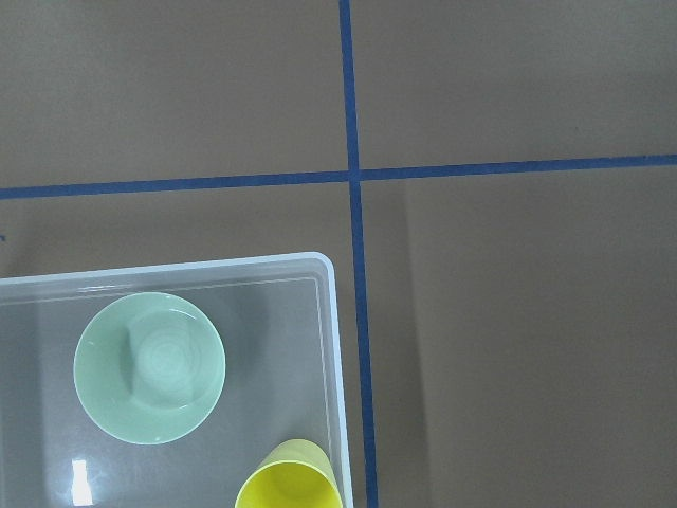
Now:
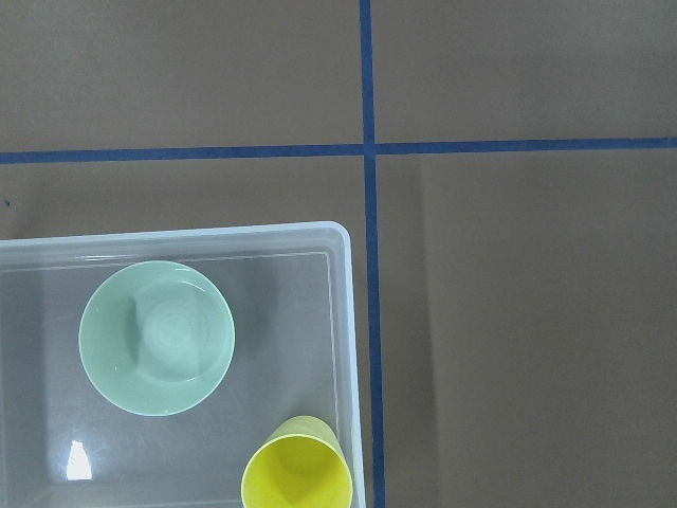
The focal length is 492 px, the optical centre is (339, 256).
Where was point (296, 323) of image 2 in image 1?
[287, 348]
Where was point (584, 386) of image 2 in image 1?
[572, 403]
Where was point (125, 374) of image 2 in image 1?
[120, 402]
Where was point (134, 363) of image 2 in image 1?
[129, 392]
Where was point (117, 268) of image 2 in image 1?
[110, 299]
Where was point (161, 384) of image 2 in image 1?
[155, 412]
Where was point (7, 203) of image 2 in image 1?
[2, 238]
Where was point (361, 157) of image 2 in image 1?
[346, 183]
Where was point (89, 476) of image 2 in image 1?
[87, 503]
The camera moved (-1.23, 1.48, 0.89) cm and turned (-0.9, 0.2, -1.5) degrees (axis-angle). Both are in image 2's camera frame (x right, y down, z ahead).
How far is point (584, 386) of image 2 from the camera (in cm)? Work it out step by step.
In image 1: (572, 403)
Lens distortion: small
Without the rotation = (572, 403) rotated by (0.9, -0.2, 1.5) degrees = (565, 400)
Disparity in x = 565 - 584 = -19 px
Pixels from centre = 565 - 339 = 226 px
Depth = (focal length · move right - pixels from centre · move ahead) / disparity = (492 · (-1.23) - 226 · 0.89) / (-19) = (-605.16 - 201.14) / (-19) = -806.3 / (-19) = 42.4 cm
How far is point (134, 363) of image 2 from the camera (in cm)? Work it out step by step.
In image 1: (129, 392)
Lens distortion: small
Without the rotation = (129, 392) rotated by (0.9, -0.2, 1.5) degrees = (124, 378)
Disparity in y = 378 - 363 = 15 px
Pixels from centre = 378 - 256 = 122 px
Depth = (focal length · move down - pixels from centre · move ahead) / disparity = (492 · 1.48 - 122 · 0.89) / 15 = (728.16 - 108.58) / 15 = 619.58 / 15 = 41.3 cm
